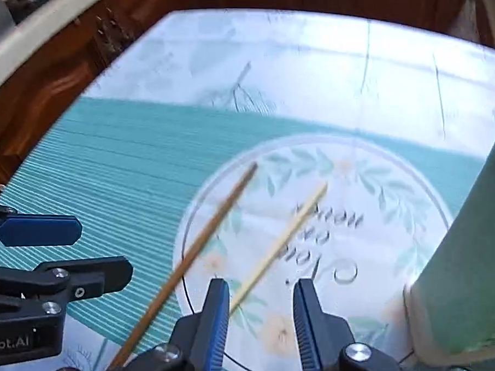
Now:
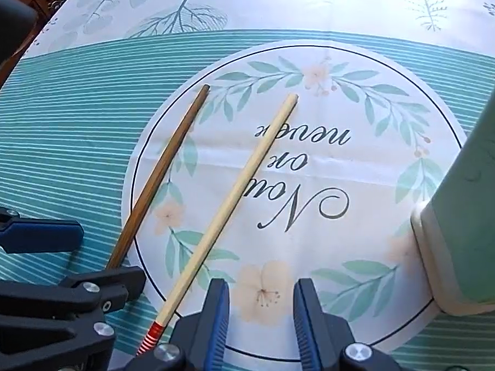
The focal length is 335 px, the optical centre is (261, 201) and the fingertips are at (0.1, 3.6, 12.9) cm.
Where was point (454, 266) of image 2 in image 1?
[431, 323]
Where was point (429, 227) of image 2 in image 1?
[415, 293]
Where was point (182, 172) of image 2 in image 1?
[229, 232]
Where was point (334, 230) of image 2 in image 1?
[343, 292]
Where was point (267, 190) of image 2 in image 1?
[296, 256]
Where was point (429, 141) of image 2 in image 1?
[425, 230]
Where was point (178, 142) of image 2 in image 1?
[227, 206]
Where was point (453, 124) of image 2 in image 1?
[447, 217]
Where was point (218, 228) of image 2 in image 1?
[254, 280]
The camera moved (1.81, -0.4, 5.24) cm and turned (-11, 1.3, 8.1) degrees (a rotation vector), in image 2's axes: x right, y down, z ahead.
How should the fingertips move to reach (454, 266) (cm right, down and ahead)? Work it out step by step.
Match in image 1: (431, 323)
Lens distortion: too large to triangulate
Estimated depth ≈ 11.8 cm
Right of the camera ≈ 7.9 cm
Down from the camera ≈ 2.6 cm
Offset = (right, down, depth) - fingertips = (7.9, 2.6, 11.8) - (0.1, 3.6, 12.9) = (7.8, -1.0, -1.1) cm
Between the fingers? no
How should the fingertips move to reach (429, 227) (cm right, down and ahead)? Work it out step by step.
Match in image 1: (415, 293)
Lens distortion: too large to triangulate
Estimated depth ≈ 13.8 cm
Right of the camera ≈ 7.6 cm
Down from the camera ≈ 1.2 cm
Offset = (right, down, depth) - fingertips = (7.6, 1.2, 13.8) - (0.1, 3.6, 12.9) = (7.5, -2.4, 0.9) cm
Between the fingers? no
